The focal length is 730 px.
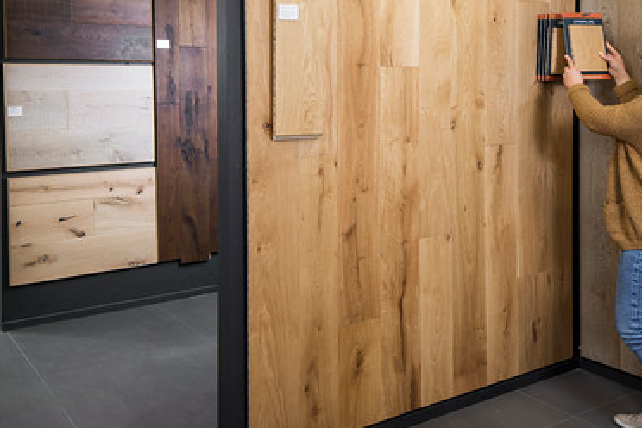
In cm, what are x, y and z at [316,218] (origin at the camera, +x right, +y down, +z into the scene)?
(-1, 1, 266)

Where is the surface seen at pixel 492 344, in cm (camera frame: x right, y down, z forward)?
(76, 57, 323)

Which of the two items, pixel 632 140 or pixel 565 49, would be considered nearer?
pixel 632 140

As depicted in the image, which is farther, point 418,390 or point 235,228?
point 418,390

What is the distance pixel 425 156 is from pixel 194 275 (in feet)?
8.38

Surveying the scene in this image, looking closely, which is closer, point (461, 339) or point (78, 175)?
point (461, 339)

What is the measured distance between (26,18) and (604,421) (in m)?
3.68

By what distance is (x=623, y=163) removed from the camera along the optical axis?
265 cm

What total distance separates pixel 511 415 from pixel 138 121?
9.45ft

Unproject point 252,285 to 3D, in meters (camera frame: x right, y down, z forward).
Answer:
(-0.23, 0.25, 2.55)

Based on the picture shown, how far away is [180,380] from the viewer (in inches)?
140

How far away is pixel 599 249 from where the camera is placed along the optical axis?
3363 millimetres

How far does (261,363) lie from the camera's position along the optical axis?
2593 mm

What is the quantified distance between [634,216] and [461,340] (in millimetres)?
915

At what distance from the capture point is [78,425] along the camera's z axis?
3076 mm

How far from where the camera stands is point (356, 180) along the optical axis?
8.98 ft

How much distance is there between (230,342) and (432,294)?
2.98 feet

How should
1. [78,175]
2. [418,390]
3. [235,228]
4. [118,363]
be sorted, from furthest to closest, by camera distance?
[78,175] → [118,363] → [418,390] → [235,228]

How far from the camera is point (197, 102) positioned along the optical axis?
487cm

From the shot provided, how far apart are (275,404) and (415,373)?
0.64m

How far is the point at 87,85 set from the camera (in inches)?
175

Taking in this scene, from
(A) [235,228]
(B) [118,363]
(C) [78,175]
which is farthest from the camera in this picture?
(C) [78,175]

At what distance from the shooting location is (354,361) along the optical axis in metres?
2.81
